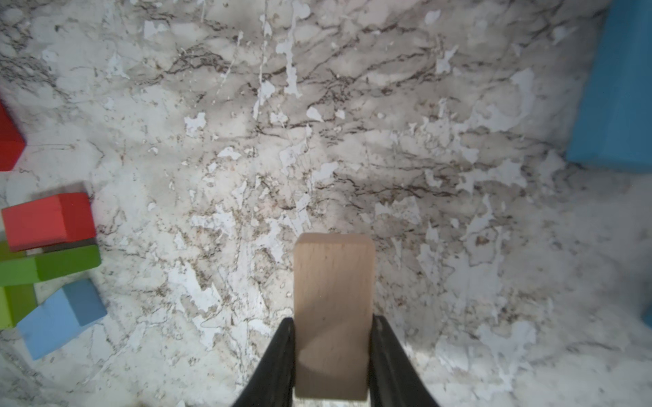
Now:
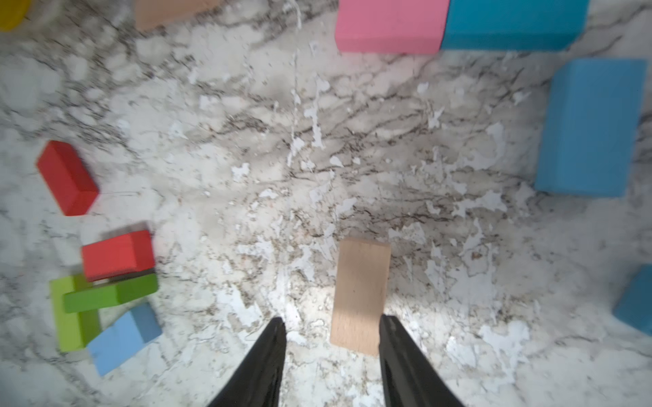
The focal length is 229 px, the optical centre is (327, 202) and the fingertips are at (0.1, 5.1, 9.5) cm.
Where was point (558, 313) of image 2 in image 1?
[574, 314]
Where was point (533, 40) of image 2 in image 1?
out of view
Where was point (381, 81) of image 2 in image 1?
[377, 6]
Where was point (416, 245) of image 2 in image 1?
[408, 225]
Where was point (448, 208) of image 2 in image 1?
[452, 180]
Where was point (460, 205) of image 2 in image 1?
[468, 177]
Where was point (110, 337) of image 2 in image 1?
[40, 318]
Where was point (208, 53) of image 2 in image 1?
out of view
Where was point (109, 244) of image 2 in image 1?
[34, 207]
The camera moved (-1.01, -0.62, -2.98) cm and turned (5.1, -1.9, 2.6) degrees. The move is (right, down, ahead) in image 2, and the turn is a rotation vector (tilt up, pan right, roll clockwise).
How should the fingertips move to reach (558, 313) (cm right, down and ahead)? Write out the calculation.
In image 1: (574, 314)
Lens distortion: small
With the camera's turn undone = (574, 314) rotated by (-5.1, 1.9, -2.6) degrees = (610, 333)
Disparity in x = 610 - 558 = 52 px
Pixels from centre = 610 - 327 = 283 px
Depth = (focal length × move right - pixels from centre × move ahead) / disparity = (229 × (-1.01) - 283 × (-2.98)) / 52 = (-231.29 - (-843.34)) / 52 = 612.05 / 52 = 11.8 cm
Right of the camera ≈ 12.0 cm
Down from the camera ≈ 5.4 cm
From the fingertips = (right, down, depth) - fingertips = (12.0, 5.4, 11.8) - (0.1, 5.1, 9.5) = (11.9, 0.3, 2.3) cm
Between the fingers? no
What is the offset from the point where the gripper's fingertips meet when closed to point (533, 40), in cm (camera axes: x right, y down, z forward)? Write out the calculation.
In image 1: out of view, so can't triangulate
Depth by eye ≈ 11.5 cm
Right of the camera ≈ 10.4 cm
Down from the camera ≈ -7.6 cm
From the fingertips = (right, down, depth) - fingertips = (10.4, -7.6, 11.5) - (0.1, 5.1, 9.5) = (10.3, -12.7, 2.0) cm
Between the fingers? no
